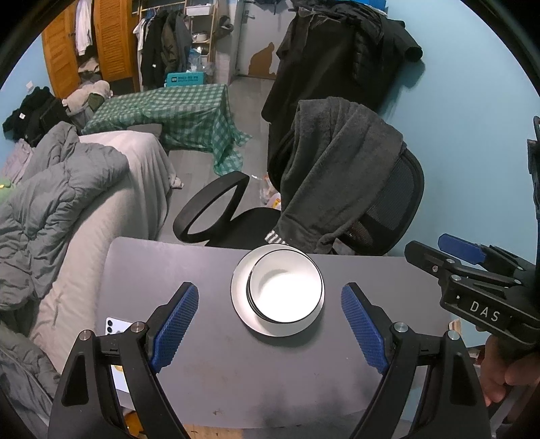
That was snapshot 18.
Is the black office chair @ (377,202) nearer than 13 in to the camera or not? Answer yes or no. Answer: no
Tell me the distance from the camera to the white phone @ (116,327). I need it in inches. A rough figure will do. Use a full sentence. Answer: The estimated depth of the white phone @ (116,327) from the camera is 11 in.
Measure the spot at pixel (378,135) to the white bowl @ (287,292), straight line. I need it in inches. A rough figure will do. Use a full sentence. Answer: distance from the spot at pixel (378,135) to the white bowl @ (287,292) is roughly 15 in
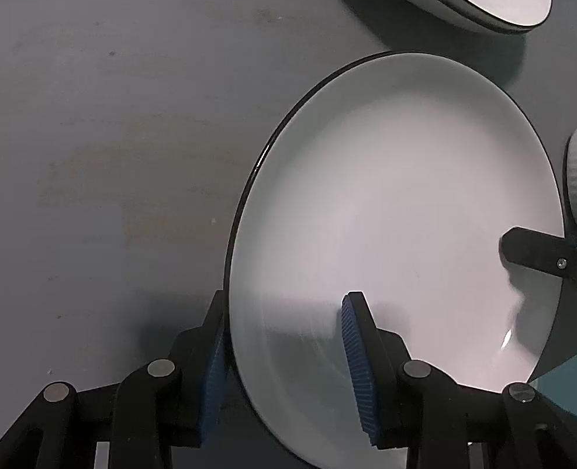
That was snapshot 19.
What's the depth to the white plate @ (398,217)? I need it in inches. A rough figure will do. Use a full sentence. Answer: The distance between the lens and the white plate @ (398,217) is 5 in.
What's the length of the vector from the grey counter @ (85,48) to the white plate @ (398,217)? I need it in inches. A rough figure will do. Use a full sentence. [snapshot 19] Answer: A straight line from the grey counter @ (85,48) to the white plate @ (398,217) would be 5 in long.
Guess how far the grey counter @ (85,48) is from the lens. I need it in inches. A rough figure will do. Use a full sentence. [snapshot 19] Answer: The distance between the lens and the grey counter @ (85,48) is 4 in.
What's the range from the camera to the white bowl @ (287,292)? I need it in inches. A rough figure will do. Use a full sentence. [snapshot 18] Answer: In camera coordinates, the white bowl @ (287,292) has a depth of 11 in.
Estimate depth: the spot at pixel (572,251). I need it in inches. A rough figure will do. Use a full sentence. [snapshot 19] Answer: The depth of the spot at pixel (572,251) is 4 in.
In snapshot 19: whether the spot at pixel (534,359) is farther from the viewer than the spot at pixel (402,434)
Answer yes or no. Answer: yes
